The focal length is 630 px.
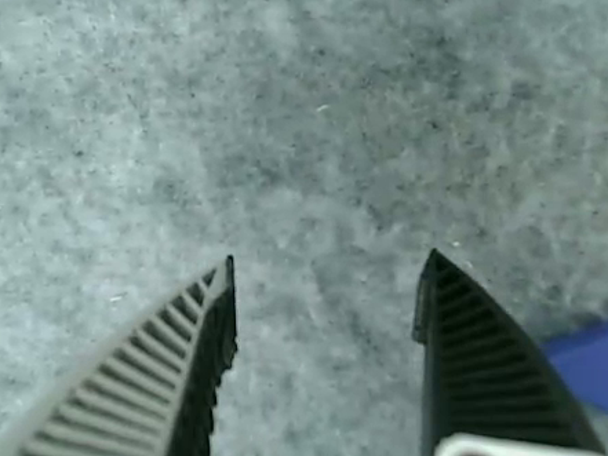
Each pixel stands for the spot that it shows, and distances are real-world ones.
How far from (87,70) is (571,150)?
9.9 cm

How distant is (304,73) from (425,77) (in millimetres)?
25

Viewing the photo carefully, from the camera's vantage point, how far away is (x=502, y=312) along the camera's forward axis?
0.353ft

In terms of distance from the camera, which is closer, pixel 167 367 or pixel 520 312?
pixel 167 367

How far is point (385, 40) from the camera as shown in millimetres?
123

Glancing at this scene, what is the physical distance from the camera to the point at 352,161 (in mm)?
128

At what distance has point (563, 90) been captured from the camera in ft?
0.42

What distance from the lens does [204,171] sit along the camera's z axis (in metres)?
0.13

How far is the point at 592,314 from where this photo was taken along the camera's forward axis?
0.456 ft

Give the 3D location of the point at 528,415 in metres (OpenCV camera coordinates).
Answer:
(0.030, 0.025, 0.087)

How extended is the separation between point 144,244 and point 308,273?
35 millimetres

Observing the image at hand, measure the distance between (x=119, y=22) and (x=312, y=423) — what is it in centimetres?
9.5

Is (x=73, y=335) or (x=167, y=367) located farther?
(x=73, y=335)

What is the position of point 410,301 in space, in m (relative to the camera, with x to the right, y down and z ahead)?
(0.023, 0.016, 0.136)

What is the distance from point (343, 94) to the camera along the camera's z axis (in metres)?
0.12

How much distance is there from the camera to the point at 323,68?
0.405 feet
